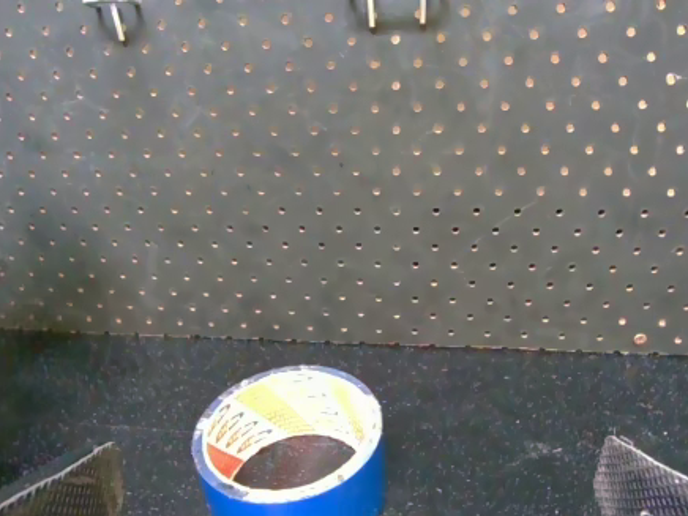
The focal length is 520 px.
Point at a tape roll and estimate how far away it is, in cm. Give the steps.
Position in the image: (294, 497)
Edge pixels: (198, 470), (383, 463)
Size in pixels = sqrt((383 - 198)^2 + (470 - 463)^2) = 185 px
True size: about 8.7 cm
Distance from the camera = focal length * true size / size in pixels = 520 * 8.7 / 185 = 24.5 cm
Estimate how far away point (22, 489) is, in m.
0.075
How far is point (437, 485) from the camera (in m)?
0.277
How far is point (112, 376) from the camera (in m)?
0.368
